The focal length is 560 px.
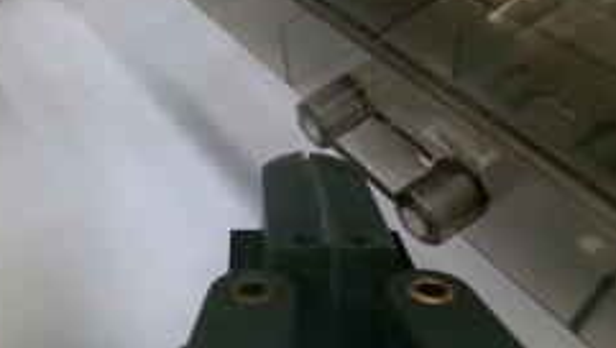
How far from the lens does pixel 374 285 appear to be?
7.4 cm

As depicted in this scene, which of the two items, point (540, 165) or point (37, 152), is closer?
point (540, 165)

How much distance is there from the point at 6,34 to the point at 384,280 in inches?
8.24

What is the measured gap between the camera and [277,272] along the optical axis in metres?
0.07

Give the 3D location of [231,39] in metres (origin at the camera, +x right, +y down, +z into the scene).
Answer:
(-0.028, -0.048, 0.197)

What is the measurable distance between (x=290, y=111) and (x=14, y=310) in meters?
0.10

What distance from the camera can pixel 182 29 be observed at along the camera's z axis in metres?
0.20

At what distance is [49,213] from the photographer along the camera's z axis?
16.1 cm

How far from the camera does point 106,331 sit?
5.38 inches

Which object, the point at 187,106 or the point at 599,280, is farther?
the point at 187,106

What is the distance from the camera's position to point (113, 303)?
14.1 cm

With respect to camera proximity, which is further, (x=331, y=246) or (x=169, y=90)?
(x=169, y=90)

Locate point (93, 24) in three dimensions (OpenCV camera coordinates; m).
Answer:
(-0.086, -0.060, 0.214)

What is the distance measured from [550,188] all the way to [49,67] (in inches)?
7.38

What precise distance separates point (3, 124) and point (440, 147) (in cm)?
16.3

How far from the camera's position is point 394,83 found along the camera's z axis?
0.281 ft

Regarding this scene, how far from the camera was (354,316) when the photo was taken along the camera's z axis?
0.244ft
